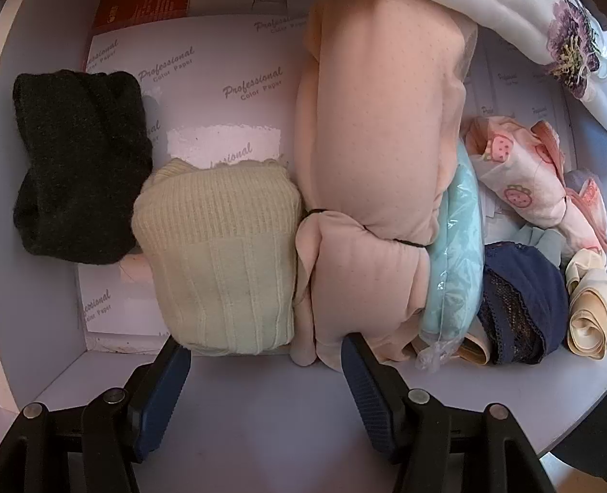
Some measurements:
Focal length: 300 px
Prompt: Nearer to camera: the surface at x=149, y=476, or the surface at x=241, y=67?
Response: The surface at x=149, y=476, I think.

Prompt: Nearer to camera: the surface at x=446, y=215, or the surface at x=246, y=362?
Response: The surface at x=446, y=215, I think.

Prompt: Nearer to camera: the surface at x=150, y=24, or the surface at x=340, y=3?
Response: The surface at x=340, y=3, I think.

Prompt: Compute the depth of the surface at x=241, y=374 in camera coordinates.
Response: It's 133 mm away.

